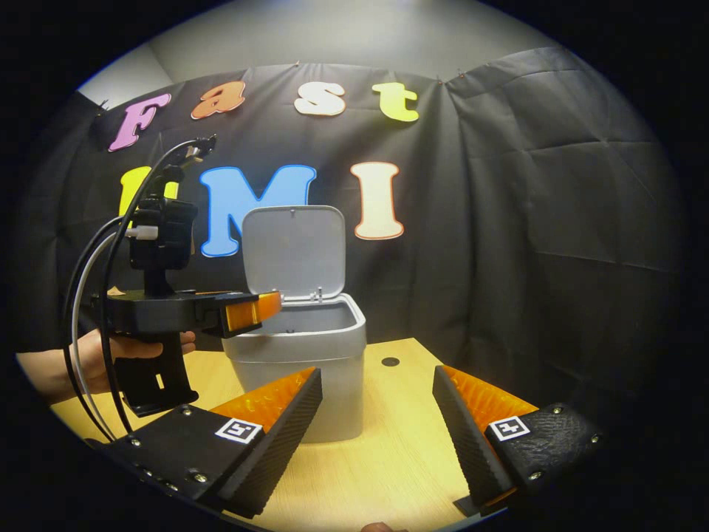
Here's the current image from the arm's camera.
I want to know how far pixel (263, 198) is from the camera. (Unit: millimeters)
about 640 millimeters
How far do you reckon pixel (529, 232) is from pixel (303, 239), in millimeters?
about 672 millimeters
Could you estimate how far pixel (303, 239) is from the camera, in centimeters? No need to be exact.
about 45 centimeters
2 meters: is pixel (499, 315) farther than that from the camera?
no
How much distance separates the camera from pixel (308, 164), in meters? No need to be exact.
about 0.66 meters
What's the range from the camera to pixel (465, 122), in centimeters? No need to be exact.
about 73 centimeters
